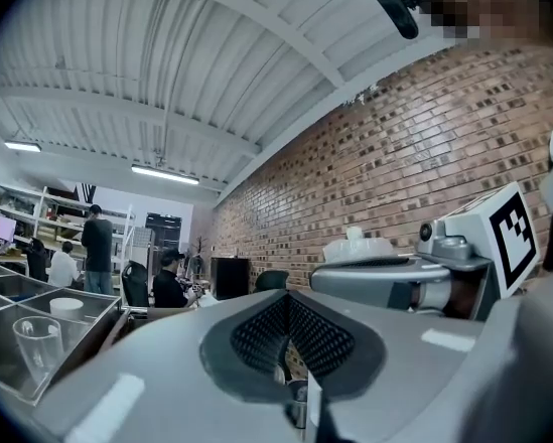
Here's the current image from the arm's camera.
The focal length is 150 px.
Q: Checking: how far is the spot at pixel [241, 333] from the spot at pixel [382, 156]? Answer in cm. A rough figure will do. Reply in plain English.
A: That's roughly 161 cm.
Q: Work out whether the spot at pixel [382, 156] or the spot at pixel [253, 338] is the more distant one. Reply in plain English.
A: That's the spot at pixel [382, 156].
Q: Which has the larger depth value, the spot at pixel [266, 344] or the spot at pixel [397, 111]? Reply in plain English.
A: Looks like the spot at pixel [397, 111].
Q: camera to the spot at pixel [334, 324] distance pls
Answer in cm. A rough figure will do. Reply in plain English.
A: That's 6 cm.
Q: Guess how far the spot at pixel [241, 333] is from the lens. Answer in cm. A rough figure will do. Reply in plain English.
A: Depth: 7 cm.
